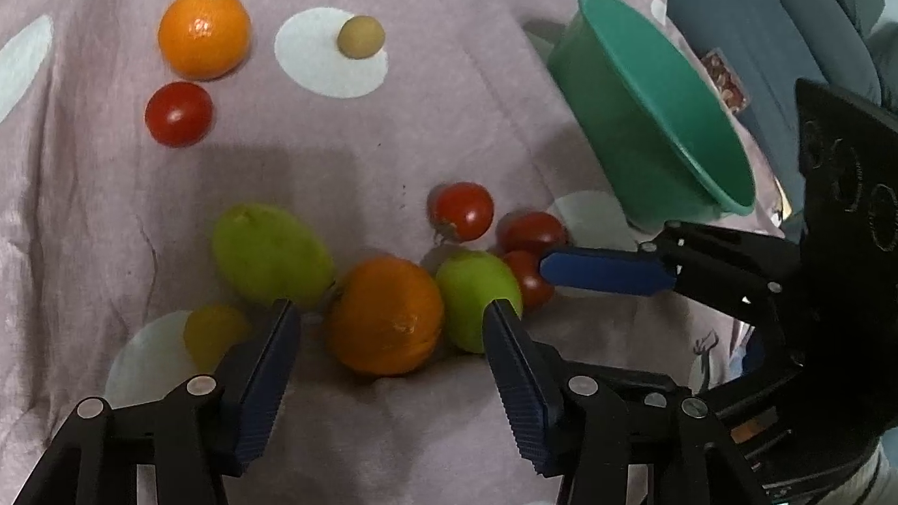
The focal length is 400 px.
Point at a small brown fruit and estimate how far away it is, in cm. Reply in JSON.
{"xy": [360, 38], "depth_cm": 21.3}
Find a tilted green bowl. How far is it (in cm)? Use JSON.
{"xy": [612, 104], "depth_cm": 20.0}
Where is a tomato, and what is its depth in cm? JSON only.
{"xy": [179, 115], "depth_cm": 14.7}
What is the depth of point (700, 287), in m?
0.126
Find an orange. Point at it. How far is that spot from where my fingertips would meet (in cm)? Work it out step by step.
Where the fingertips would meet: at (391, 307), depth ≈ 13.1 cm
Orange: at (387, 325), depth ≈ 12.5 cm
Forward = object depth - fingertip depth = 12.5 - 13.1 = -0.6 cm
Right of the fingertips ≈ -0.2 cm
Down from the fingertips ≈ 0.5 cm
Straight-line distance = √(forward² + right² + down²) = √((-0.6)² + (-0.2)² + 0.5²) = 0.8 cm
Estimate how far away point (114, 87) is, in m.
0.156
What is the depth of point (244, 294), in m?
0.131
